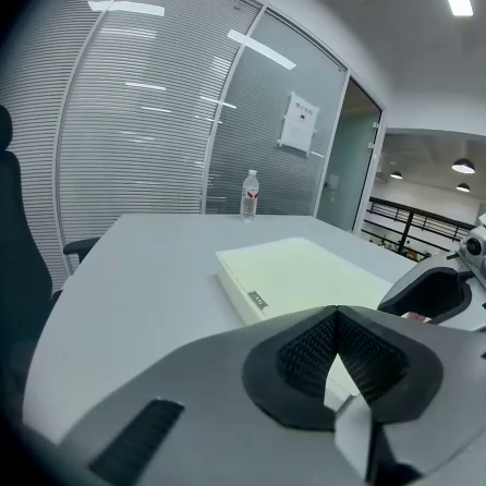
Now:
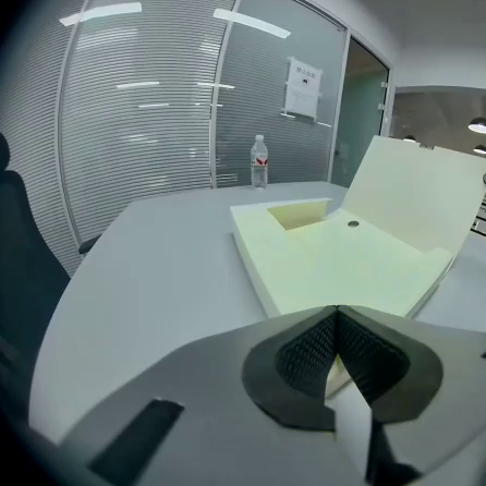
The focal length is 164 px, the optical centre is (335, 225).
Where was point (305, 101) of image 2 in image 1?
[300, 136]
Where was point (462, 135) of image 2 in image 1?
[446, 174]
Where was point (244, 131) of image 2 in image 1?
[240, 152]
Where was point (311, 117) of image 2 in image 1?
[304, 151]
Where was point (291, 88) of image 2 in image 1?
[288, 122]
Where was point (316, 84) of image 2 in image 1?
[312, 121]
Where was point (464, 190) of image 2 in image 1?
moved
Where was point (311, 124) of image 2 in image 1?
[303, 158]
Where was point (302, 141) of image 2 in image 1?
[293, 173]
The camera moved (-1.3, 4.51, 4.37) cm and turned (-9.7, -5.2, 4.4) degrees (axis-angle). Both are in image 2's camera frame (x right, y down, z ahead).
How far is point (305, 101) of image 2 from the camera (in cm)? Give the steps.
In image 1: (300, 136)
Lens distortion: too large to triangulate
Depth by eye ≈ 119.5 cm
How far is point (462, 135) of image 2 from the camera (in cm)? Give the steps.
In image 1: (446, 174)
Lens distortion: too large to triangulate
Depth by eye ≈ 326.5 cm
